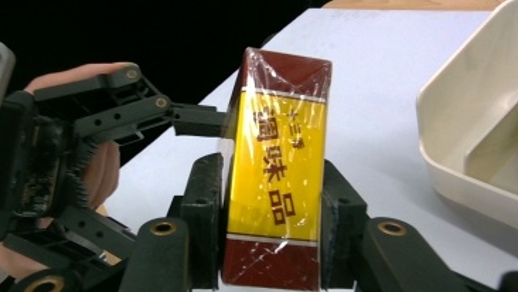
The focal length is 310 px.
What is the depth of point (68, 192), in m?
0.15
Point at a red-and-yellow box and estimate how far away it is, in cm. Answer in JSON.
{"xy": [278, 107], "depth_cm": 8.1}
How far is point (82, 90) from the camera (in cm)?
15.4
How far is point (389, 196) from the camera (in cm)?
26.6
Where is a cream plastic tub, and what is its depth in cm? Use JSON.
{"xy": [476, 102], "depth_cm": 24.9}
